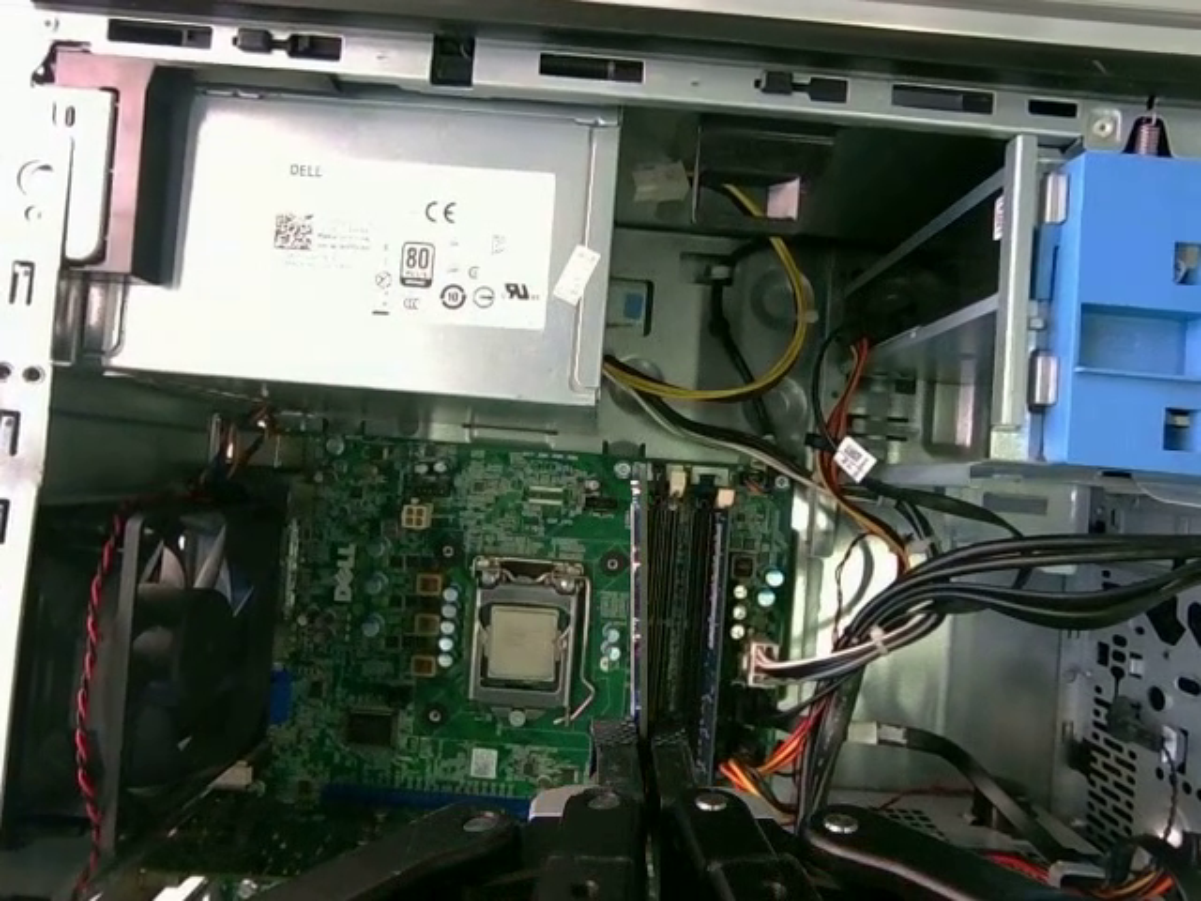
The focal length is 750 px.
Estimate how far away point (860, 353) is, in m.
0.299
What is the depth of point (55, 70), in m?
0.189
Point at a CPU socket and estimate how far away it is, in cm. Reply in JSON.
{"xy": [528, 599], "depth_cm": 33.3}
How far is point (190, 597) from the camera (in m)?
0.234
